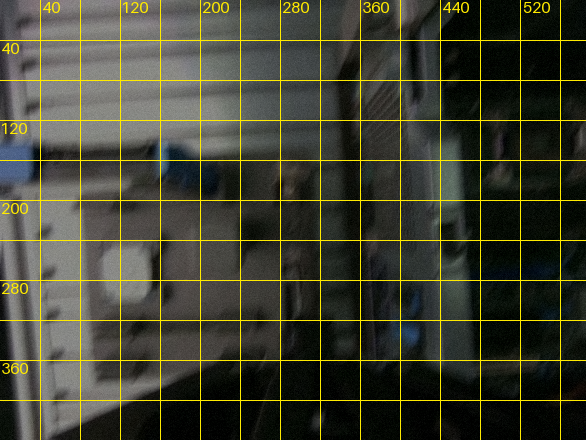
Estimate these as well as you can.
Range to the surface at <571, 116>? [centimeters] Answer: That's 32.7cm.
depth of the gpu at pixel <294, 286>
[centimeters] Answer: 26.9cm, roughly.
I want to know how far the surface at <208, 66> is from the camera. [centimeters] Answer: Approximately 34.4cm.
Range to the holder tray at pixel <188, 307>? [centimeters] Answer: I'd say 34.1cm.
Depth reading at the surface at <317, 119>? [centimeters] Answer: About 34.5cm from the camera.
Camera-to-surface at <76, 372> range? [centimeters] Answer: The surface at <76, 372> sits about 35.0cm away.
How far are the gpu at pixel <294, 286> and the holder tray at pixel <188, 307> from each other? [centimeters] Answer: My estimate is 12.8cm.
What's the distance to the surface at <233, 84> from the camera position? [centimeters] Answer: 34.4cm or so.
